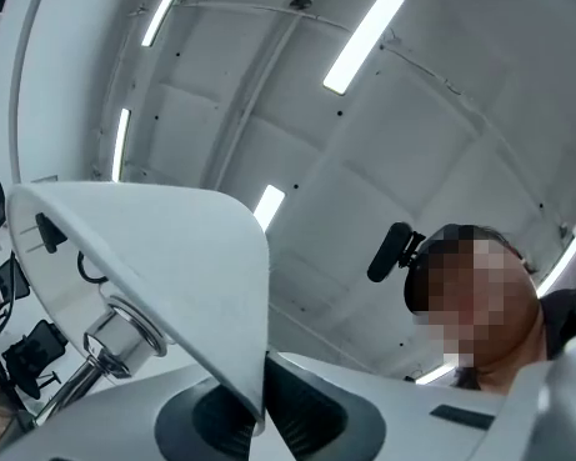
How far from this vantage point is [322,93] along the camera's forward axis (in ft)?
7.200

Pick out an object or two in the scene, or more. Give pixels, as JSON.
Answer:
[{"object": "shade", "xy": [173, 261]}]

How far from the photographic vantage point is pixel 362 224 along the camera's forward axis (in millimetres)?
2607

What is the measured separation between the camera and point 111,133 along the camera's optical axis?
2571 millimetres

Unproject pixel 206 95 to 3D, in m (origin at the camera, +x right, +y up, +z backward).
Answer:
(-1.109, 2.030, -2.378)

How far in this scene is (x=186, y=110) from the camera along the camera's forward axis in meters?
2.495

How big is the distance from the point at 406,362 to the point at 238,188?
14.836 feet

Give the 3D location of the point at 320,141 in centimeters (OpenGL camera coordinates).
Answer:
(43.2, 114.8, -240.0)

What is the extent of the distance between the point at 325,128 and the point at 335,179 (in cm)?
66.7

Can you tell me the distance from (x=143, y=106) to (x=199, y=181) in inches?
68.50

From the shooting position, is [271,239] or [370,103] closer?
[370,103]

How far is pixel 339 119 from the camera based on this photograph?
2.264m

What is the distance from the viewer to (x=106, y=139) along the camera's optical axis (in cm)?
260.2

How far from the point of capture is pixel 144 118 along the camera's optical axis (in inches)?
98.08

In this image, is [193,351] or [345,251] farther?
[345,251]

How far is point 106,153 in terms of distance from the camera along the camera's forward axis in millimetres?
2686

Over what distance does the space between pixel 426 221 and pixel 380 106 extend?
1580mm

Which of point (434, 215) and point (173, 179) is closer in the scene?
point (434, 215)
